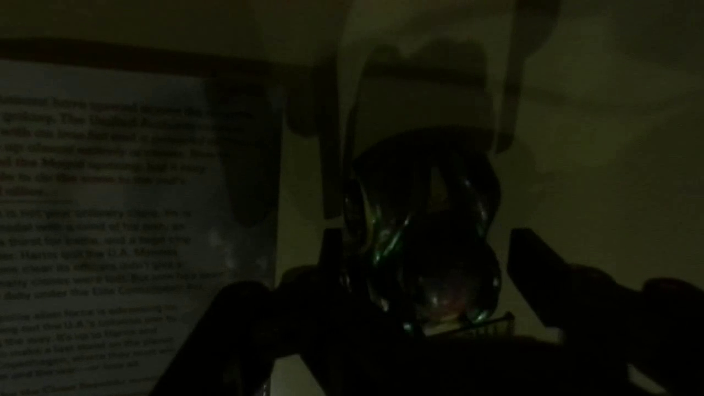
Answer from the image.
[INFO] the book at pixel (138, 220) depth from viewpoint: 12.2 centimeters
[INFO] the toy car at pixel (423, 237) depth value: 14.5 centimeters
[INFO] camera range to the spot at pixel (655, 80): 18.3 centimeters
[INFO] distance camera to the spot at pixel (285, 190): 15.1 centimeters
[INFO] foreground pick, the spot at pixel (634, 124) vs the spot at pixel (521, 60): The spot at pixel (521, 60)
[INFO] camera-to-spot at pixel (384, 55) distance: 14.4 centimeters
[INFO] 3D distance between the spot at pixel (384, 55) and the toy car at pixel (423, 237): 6.7 centimeters
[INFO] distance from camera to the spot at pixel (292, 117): 14.1 centimeters
